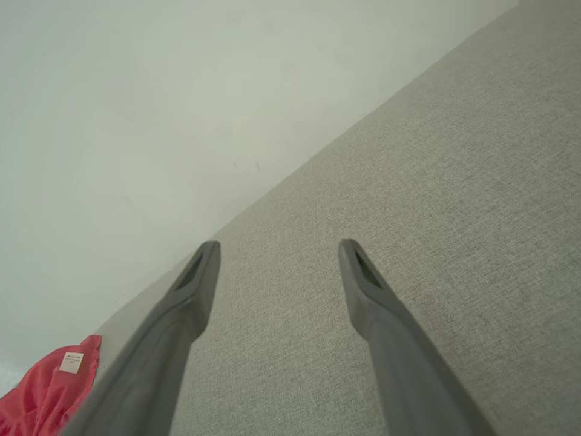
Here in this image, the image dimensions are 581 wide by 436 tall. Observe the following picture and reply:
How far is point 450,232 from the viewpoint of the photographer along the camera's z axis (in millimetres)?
197

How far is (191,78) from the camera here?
54.2 centimetres

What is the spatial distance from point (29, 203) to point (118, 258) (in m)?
0.216

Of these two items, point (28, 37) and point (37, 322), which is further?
point (37, 322)

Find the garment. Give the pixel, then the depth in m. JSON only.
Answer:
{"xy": [45, 387], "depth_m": 0.401}

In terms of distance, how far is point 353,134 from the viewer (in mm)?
403

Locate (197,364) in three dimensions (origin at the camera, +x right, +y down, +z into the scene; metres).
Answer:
(-0.089, 0.140, 0.273)

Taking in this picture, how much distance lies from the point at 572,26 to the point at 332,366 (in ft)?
1.175

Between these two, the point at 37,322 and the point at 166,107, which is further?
the point at 37,322

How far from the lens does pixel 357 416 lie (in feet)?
0.528

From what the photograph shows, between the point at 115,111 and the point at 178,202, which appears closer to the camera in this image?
the point at 115,111

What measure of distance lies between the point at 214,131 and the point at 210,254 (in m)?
0.533

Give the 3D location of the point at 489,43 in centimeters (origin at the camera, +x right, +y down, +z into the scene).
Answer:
(22.3, -19.5, 33.8)

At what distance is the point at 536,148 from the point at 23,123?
77.5cm

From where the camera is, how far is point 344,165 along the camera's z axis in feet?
1.153

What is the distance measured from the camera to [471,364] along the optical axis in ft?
0.470

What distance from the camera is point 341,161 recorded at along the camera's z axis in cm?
36.4

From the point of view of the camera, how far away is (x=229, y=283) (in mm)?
335
